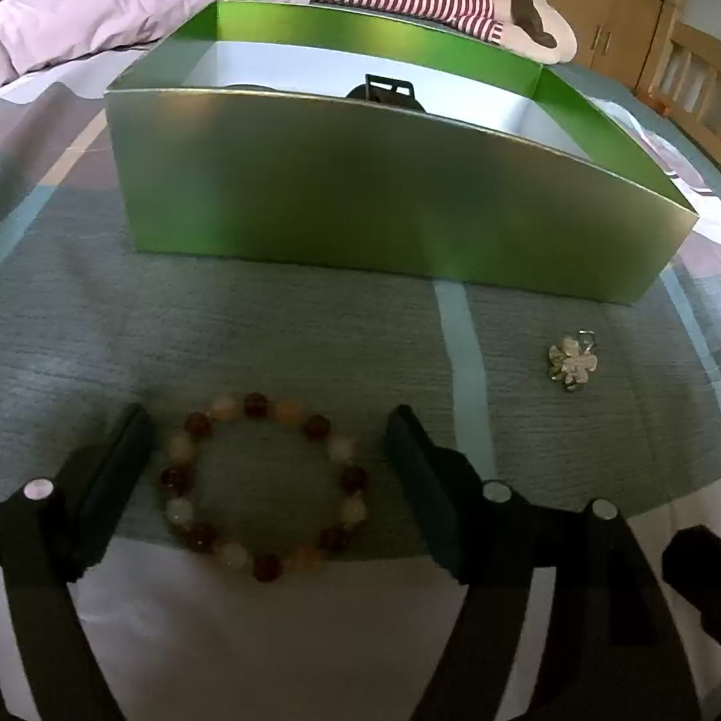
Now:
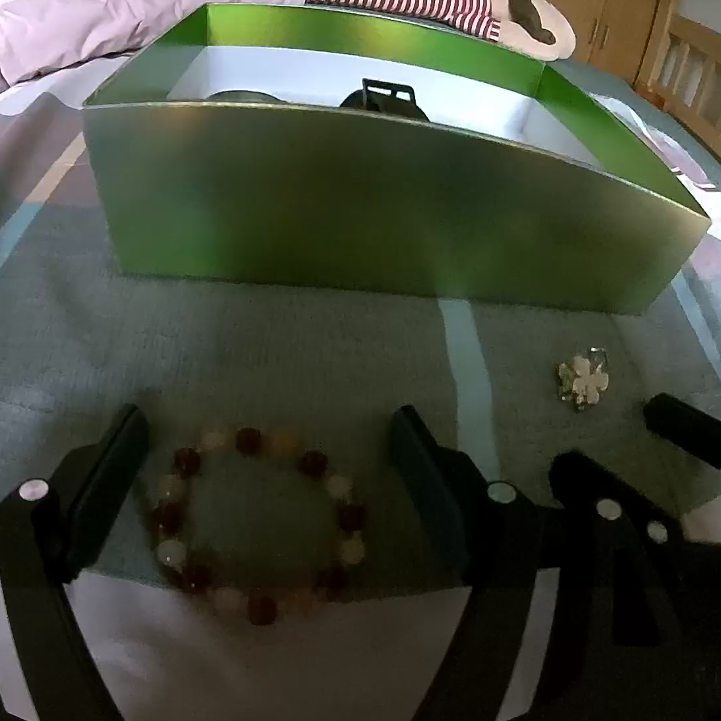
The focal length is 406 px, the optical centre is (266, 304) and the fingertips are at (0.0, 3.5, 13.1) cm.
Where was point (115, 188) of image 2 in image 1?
[132, 169]
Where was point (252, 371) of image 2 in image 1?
[260, 343]
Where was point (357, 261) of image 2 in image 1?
[358, 243]
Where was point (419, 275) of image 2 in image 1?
[417, 258]
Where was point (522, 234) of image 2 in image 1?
[516, 224]
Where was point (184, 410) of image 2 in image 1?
[194, 378]
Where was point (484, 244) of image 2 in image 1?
[479, 232]
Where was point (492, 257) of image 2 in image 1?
[487, 244]
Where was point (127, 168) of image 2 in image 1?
[145, 150]
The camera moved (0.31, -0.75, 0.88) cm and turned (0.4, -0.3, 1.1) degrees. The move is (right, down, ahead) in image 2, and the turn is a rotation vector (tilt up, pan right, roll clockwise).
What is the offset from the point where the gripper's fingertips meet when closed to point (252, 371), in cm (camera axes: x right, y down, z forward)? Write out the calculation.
Match in image 1: (260, 343)
Lens distortion: small
With the camera's turn undone = (260, 343) rotated by (-0.4, 0.3, -1.1) degrees = (263, 346)
Parallax in y = 346 - 371 = -25 px
Pixels from centre = 346 - 304 = 42 px
Depth = (focal length × move down - pixels from centre × move ahead) / parallax = (406 × (-0.75) - 42 × 0.88) / (-25) = (-304.5 - 36.96) / (-25) = -341.46 / (-25) = 13.7 cm
Right of the camera = (x - centre x) × depth / focal length = (252 - 266) × 13.7 / 406 = -0.5 cm
Down from the camera = (y - centre y) × depth / focal length = (371 - 304) × 13.7 / 406 = 2.3 cm
Offset = (right, down, depth) - fingertips = (-0.5, 2.3, 13.7) - (0.0, 3.5, 13.1) = (-0.5, -1.2, 0.6) cm
Between the fingers? maybe
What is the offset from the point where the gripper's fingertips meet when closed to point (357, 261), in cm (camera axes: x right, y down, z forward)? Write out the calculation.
Match in image 1: (358, 243)
Lens distortion: small
With the camera's turn undone = (358, 243) rotated by (-0.4, 0.3, -1.1) degrees = (359, 244)
Parallax in y = 244 - 261 = -17 px
Pixels from centre = 244 - 304 = -60 px
Depth = (focal length × move down - pixels from centre × move ahead) / parallax = (406 × (-0.75) - (-60) × 0.88) / (-17) = (-304.5 - (-52.8)) / (-17) = -251.7 / (-17) = 14.8 cm
Right of the camera = (x - centre x) × depth / focal length = (357 - 266) × 14.8 / 406 = 3.3 cm
Down from the camera = (y - centre y) × depth / focal length = (261 - 304) × 14.8 / 406 = -1.6 cm
Offset = (right, down, depth) - fingertips = (3.3, -1.6, 14.8) - (0.0, 3.5, 13.1) = (3.3, -5.1, 1.7) cm
Between the fingers? no
